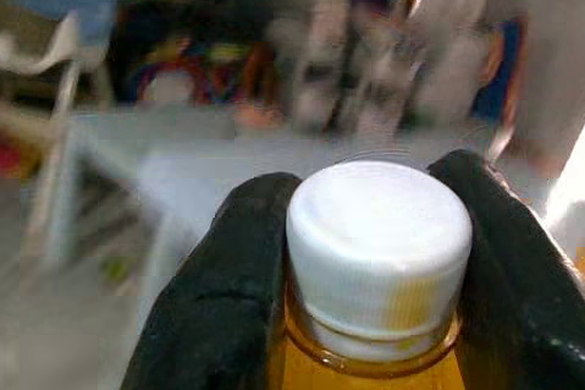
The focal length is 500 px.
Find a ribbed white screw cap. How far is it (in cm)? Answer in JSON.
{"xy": [380, 246], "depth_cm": 6.5}
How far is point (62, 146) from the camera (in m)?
1.170
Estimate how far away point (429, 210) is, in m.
0.072
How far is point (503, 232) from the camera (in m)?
0.070
